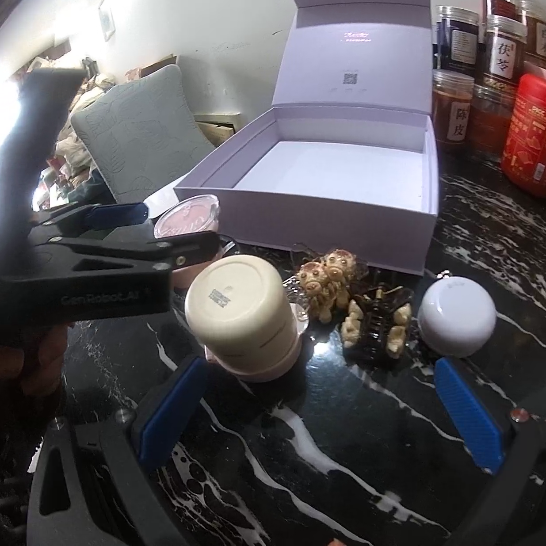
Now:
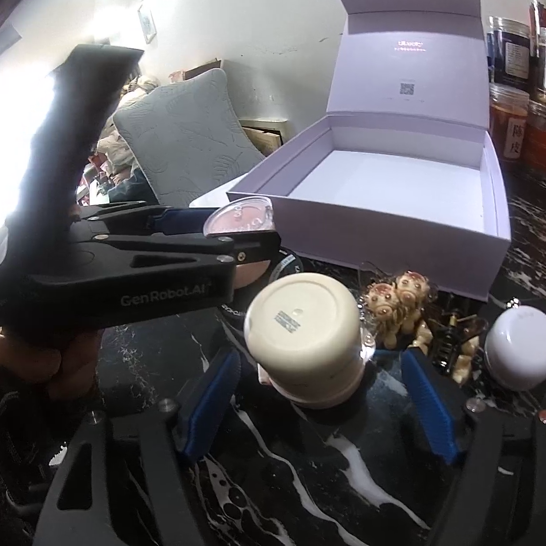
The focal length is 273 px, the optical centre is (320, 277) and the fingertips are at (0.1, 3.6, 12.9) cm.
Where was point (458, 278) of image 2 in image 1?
[391, 255]
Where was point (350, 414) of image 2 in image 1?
[292, 386]
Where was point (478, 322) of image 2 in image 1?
[404, 292]
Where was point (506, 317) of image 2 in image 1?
[436, 287]
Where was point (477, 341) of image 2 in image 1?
[408, 311]
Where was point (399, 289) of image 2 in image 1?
[327, 266]
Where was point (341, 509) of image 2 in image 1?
[292, 478]
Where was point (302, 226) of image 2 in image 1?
[244, 215]
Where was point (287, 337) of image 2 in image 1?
[219, 310]
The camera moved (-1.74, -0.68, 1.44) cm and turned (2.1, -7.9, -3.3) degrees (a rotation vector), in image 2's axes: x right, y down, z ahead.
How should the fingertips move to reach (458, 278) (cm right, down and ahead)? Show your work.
Match in image 1: (391, 255)
Lens distortion: too large to triangulate
Depth ≈ 17.6 cm
Right of the camera ≈ 9.8 cm
Down from the camera ≈ 0.1 cm
Offset = (right, down, depth) − fingertips = (9.8, 0.1, 17.6) − (0.1, 3.6, 12.9) = (9.7, -3.5, 4.7) cm
If I closed now, would that point be between the fingertips? no
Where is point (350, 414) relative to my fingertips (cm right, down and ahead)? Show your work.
Match in image 1: (292, 386)
Lens distortion: too large to triangulate
Depth ≈ 14.5 cm
Right of the camera ≈ 1.8 cm
Down from the camera ≈ 8.1 cm
Offset = (right, down, depth) − fingertips = (1.8, 8.1, 14.5) − (0.1, 3.6, 12.9) = (1.7, 4.5, 1.6) cm
If I closed now, would that point be between the fingertips? no
